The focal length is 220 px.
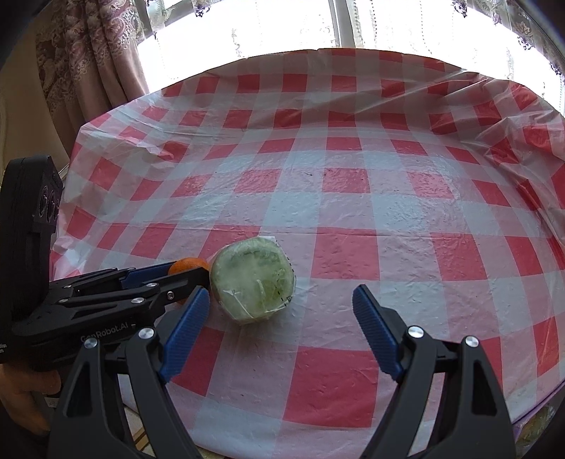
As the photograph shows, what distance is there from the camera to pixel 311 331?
5.52 inches

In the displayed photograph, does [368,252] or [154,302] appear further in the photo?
[368,252]

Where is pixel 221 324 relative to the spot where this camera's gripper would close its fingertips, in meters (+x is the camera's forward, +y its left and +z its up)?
(0.025, 0.048, -0.035)

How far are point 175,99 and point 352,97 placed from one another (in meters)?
0.44

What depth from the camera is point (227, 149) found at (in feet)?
1.26

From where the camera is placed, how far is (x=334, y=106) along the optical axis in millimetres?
393

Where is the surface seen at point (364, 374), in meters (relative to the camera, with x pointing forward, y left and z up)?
(0.111, -0.053, -0.092)

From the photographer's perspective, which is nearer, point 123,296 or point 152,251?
point 123,296

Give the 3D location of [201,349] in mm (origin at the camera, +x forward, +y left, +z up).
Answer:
(141, 61, -90)

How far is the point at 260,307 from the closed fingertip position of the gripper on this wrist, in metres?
0.02

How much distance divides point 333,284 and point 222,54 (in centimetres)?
65.8

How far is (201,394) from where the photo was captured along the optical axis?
0.380 feet

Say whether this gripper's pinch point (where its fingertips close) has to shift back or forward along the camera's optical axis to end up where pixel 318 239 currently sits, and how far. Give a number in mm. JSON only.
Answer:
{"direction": "forward", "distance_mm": 67}

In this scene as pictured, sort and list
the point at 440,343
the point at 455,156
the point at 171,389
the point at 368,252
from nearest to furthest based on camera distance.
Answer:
the point at 440,343 < the point at 171,389 < the point at 368,252 < the point at 455,156

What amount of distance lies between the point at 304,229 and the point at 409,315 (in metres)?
0.12

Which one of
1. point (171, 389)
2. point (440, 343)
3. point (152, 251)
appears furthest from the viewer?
point (152, 251)

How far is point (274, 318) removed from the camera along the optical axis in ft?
0.50

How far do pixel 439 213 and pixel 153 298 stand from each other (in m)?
0.26

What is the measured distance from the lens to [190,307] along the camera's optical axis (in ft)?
0.30

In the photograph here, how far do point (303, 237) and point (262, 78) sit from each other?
1.429 feet

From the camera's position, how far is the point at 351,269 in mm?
168

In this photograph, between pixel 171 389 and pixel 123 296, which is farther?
pixel 171 389

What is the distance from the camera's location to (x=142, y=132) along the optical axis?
0.37 m

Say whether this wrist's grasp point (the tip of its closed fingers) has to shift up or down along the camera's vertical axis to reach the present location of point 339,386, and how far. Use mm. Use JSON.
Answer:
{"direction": "down", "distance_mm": 61}

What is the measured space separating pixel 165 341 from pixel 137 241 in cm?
23.3

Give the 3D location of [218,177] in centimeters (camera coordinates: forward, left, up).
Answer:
(31.1, 9.5, 8.3)

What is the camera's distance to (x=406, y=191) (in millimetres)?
222
